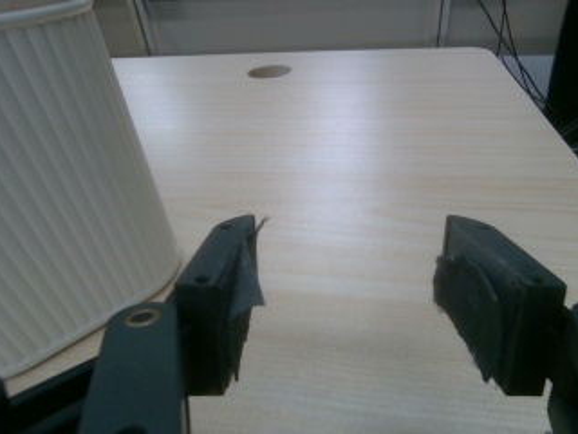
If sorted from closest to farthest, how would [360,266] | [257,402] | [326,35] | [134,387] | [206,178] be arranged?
1. [134,387]
2. [257,402]
3. [360,266]
4. [206,178]
5. [326,35]

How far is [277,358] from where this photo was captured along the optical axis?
0.636 feet

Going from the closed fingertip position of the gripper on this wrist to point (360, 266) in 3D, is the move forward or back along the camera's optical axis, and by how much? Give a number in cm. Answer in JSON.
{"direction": "forward", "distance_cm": 12.3}

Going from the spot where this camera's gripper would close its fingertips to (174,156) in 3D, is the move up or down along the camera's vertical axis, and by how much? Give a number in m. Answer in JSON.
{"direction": "up", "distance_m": 0.064}

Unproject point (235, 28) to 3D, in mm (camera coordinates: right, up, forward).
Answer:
(-222, 798, 1671)

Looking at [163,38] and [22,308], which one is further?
[163,38]

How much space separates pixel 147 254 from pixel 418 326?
0.155 metres

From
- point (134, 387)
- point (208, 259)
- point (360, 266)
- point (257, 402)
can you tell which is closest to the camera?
point (134, 387)

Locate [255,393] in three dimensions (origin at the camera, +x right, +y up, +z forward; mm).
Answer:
(-15, -81, 181)

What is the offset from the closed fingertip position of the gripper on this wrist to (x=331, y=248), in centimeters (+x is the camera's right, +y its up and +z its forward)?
(1.2, -1.4, 14.1)

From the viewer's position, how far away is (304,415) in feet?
0.560

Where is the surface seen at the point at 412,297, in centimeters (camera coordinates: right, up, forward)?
(6.8, -4.4, 21.2)

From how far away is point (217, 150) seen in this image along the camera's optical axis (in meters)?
0.382

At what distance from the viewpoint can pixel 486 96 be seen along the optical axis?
425mm

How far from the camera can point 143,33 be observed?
1750mm

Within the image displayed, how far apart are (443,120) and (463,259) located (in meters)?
0.341

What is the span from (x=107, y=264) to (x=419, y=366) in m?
0.170

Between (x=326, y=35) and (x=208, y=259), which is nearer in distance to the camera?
(x=208, y=259)

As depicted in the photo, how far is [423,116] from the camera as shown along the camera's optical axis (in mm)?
398

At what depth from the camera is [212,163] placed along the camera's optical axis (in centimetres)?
36.3

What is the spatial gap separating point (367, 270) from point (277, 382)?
0.085 metres

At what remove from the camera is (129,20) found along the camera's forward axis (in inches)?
68.03

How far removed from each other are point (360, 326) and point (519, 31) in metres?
1.669

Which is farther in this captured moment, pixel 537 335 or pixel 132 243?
pixel 132 243

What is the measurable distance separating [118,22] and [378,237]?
189.4 cm

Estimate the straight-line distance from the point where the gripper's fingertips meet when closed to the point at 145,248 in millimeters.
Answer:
152

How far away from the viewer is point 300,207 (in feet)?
0.963
